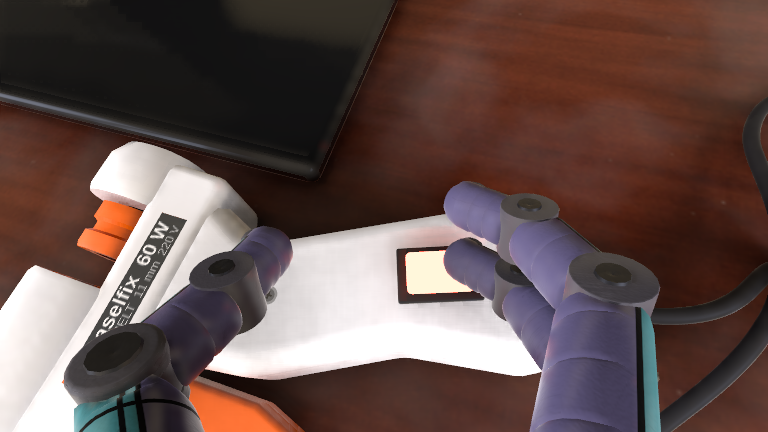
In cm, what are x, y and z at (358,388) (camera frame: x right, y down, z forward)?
(-0.8, 5.4, 12.6)

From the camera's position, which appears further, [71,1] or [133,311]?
[71,1]

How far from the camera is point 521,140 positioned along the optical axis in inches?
6.14

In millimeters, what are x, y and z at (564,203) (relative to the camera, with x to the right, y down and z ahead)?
(64, -4, 144)

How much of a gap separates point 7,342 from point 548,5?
22.9 centimetres

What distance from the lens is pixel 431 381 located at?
0.125m

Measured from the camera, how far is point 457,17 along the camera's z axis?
7.34 inches

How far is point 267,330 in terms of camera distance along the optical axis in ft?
0.344

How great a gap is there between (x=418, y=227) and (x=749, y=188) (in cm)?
11.8

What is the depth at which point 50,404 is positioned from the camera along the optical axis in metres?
0.102

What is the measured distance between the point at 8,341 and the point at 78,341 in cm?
1.8

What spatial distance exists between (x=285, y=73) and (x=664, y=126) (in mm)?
150

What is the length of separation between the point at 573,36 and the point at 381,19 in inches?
3.28

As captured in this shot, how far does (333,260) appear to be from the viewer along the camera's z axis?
0.365 feet

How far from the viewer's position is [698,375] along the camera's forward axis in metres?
0.117

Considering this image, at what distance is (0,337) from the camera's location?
0.108 m

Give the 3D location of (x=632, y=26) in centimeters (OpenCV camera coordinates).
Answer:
(10.6, -8.1, 17.2)

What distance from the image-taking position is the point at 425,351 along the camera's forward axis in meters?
0.104

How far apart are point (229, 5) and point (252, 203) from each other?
0.103 meters

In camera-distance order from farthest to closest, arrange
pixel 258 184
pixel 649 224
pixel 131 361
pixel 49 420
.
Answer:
pixel 258 184
pixel 649 224
pixel 49 420
pixel 131 361

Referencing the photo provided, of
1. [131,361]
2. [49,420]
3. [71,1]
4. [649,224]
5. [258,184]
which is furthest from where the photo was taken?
[71,1]

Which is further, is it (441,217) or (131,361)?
(441,217)

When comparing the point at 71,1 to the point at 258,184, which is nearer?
the point at 258,184
